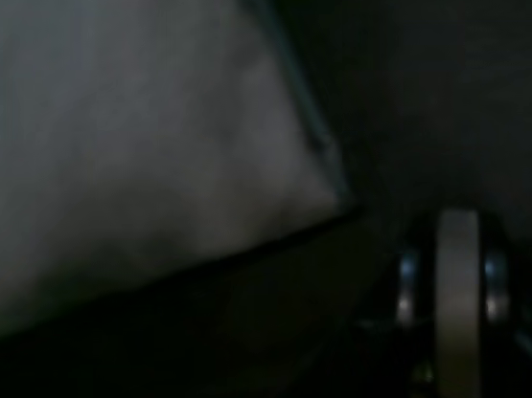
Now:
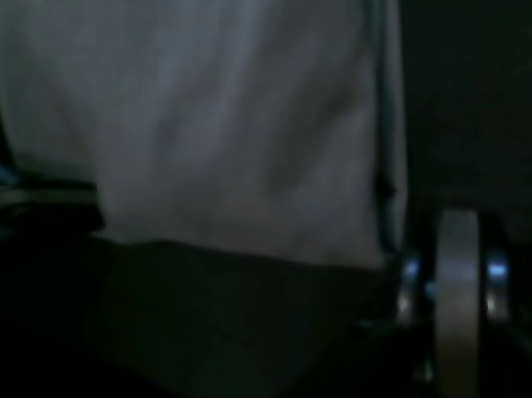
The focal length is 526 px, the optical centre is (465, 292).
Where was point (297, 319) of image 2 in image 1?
[280, 315]
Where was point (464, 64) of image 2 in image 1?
out of view
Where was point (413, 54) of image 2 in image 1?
out of view
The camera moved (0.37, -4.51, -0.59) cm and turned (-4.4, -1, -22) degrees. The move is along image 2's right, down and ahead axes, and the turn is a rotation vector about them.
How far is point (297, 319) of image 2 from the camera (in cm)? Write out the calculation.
Same point in image 1: (280, 315)
Lens distortion: small
With the camera's turn undone = (280, 315) rotated by (4.4, 1, 22) degrees = (302, 206)
Parallax in y = 206 - 319 = -113 px
Pixels from centre = 206 - 292 = -86 px
Depth = (focal length * move down - pixels from centre * move ahead) / parallax = (526 * (-4.51) - (-86) * (-0.59)) / (-113) = (-2372.26 - 50.74) / (-113) = -2423 / (-113) = 21.4 cm
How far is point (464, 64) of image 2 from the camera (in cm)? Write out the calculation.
Same point in image 1: out of view, so can't triangulate
Depth ~ 16.0 cm
